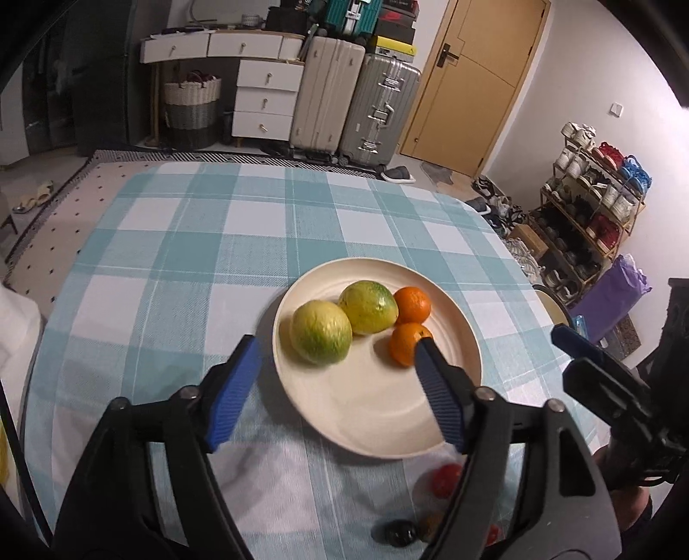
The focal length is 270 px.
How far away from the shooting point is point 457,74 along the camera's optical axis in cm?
146.9

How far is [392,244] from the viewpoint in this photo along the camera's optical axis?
356 mm

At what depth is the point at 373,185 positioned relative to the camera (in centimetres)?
46.5

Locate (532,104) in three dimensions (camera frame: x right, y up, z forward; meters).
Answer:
(1.667, 1.419, 1.461)

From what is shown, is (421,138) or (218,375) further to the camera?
(421,138)

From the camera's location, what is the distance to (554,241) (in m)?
1.229

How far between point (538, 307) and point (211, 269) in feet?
1.595

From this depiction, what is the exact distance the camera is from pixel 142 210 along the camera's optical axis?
0.279 metres

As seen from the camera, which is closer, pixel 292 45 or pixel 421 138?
pixel 292 45

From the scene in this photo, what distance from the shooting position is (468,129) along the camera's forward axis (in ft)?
6.006

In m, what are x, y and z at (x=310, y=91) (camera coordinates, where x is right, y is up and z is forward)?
(-0.146, 0.949, 1.173)

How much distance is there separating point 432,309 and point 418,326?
6.5cm

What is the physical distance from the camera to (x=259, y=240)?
29.7 cm

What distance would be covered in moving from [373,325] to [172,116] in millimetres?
1616

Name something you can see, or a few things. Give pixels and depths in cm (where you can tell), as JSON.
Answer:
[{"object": "cream plate", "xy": [370, 414], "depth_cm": 19.0}, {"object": "shoe rack", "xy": [594, 203]}]

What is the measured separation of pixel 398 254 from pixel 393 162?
5.545 ft

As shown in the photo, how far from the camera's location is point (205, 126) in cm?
122.8

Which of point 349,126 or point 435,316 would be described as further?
point 349,126
